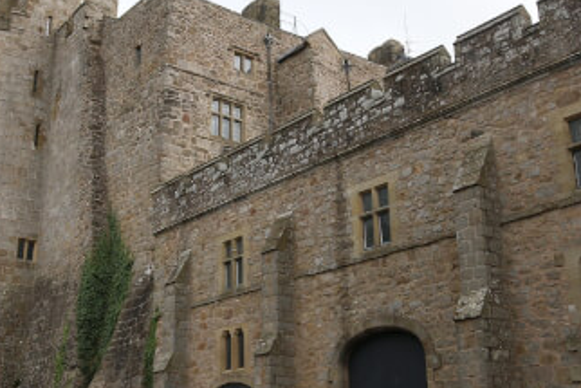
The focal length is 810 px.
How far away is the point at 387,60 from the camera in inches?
1284

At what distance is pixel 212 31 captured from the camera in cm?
2788

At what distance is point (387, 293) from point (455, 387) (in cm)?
246

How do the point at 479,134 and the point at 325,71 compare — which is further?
the point at 325,71

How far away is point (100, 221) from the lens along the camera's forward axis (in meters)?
27.2

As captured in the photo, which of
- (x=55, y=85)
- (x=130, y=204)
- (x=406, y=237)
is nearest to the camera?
(x=406, y=237)

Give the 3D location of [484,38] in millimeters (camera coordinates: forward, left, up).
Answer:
(15851, -3705, 2988)

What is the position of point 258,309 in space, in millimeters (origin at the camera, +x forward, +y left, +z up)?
(19689, 780, -2794)

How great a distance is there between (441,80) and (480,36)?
115 centimetres

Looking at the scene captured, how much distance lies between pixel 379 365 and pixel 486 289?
356 cm

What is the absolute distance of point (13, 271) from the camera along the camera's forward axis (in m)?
29.9

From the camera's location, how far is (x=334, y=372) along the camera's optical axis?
57.0 feet

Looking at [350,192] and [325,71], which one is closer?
[350,192]

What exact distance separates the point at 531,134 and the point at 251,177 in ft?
26.5

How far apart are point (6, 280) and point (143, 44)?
1029cm

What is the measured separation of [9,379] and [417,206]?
1895cm

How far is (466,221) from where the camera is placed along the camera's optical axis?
48.4 ft

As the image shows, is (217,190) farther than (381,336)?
Yes

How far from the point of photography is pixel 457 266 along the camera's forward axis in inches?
605

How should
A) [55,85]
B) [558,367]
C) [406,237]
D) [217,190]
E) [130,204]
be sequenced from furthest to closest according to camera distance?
[55,85] → [130,204] → [217,190] → [406,237] → [558,367]

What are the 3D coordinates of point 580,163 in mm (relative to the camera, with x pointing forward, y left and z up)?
(14234, -4902, 530)

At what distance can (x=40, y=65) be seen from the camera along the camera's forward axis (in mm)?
32557

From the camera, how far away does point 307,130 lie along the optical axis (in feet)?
63.8
